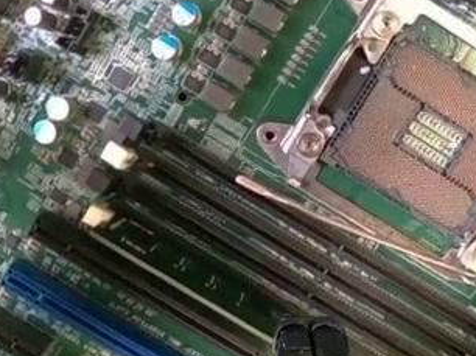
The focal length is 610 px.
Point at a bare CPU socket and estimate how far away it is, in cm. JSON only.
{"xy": [427, 134], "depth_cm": 20.7}
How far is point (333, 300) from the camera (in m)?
0.21
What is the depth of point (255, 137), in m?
0.21
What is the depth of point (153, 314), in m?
0.22
